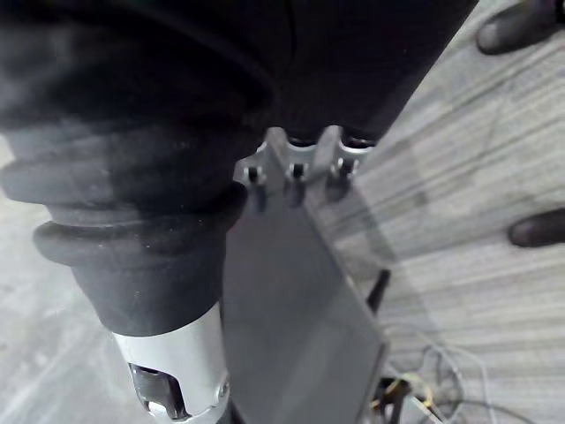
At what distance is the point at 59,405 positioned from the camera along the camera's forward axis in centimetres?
40.0

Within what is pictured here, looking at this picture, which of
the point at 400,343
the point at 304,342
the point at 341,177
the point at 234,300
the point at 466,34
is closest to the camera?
the point at 341,177

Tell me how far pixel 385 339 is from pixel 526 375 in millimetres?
407

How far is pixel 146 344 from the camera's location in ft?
0.20

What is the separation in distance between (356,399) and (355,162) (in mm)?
418

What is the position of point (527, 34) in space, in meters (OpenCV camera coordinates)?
(0.402, -0.298, 0.403)

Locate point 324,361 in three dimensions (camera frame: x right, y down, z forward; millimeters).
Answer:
(74, 206, 390)

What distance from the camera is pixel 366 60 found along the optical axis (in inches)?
2.30

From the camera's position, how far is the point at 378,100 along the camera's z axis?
72 millimetres

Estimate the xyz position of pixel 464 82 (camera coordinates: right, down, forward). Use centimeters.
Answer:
(34.6, -25.4, 47.7)

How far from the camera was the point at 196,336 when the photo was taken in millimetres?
67

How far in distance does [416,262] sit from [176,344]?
27.91 inches

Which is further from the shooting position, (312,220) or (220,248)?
(312,220)

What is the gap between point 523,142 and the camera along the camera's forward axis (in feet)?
1.51

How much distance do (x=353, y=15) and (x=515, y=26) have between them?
0.58 meters

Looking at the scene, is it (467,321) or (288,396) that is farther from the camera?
(467,321)

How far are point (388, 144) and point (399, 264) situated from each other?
30.7 cm

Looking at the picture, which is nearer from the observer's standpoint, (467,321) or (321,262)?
(321,262)

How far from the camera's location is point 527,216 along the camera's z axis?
1.641ft

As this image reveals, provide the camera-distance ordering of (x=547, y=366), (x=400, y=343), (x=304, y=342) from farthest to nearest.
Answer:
(x=400, y=343) → (x=547, y=366) → (x=304, y=342)

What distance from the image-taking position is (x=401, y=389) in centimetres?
76.8

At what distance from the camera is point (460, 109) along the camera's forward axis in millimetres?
496

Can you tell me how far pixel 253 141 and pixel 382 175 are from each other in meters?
0.63
